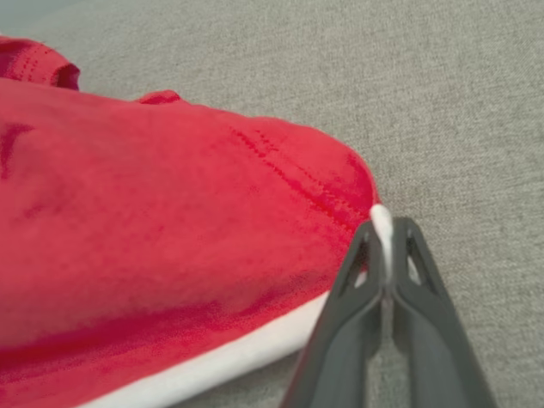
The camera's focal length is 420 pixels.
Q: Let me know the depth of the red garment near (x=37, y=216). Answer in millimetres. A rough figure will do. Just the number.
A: 128
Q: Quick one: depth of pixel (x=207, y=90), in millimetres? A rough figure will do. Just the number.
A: 199
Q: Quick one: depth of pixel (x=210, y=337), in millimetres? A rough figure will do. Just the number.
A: 119
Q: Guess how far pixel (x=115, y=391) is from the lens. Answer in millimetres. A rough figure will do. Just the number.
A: 122
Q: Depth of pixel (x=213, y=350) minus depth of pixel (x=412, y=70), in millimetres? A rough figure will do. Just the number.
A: -42
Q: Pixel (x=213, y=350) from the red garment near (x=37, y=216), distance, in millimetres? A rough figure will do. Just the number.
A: 59
